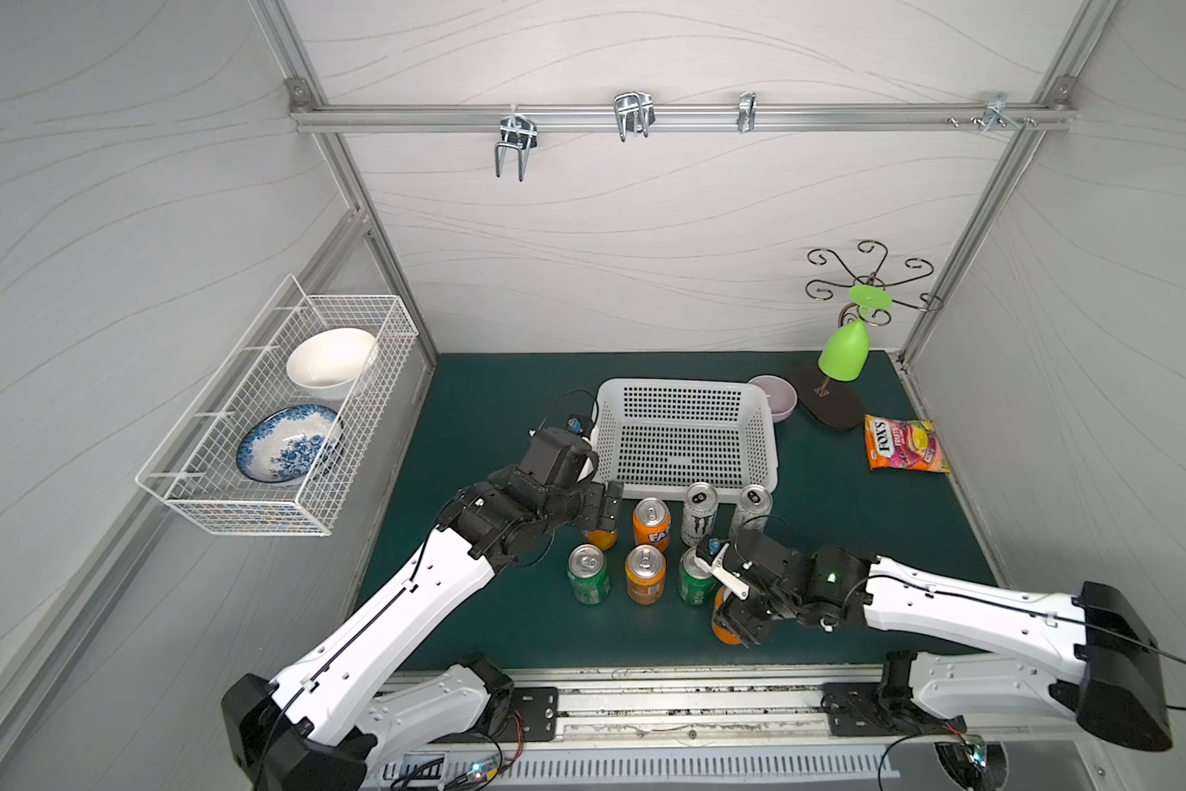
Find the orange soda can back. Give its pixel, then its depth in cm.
(646, 564), 78.9 cm
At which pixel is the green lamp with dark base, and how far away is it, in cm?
(837, 403), 114.0 cm
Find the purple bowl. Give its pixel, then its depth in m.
(782, 394), 1.121 m
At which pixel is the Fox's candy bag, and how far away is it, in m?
(891, 444), 1.046 m
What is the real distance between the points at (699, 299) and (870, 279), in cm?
39.5
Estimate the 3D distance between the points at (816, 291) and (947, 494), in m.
0.515
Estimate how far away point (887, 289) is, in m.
0.921
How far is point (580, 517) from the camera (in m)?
0.659
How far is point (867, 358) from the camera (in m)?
0.965
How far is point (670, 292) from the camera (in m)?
1.153
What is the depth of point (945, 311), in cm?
114.3
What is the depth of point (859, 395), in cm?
116.1
